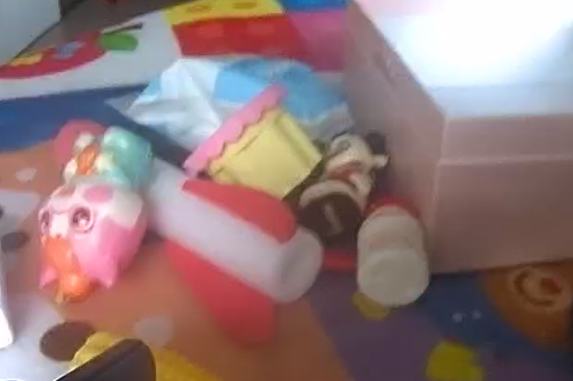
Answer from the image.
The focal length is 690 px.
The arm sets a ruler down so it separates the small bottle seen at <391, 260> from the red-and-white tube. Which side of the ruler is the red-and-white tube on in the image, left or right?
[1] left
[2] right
1
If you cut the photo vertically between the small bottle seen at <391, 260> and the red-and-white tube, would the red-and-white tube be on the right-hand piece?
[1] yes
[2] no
2
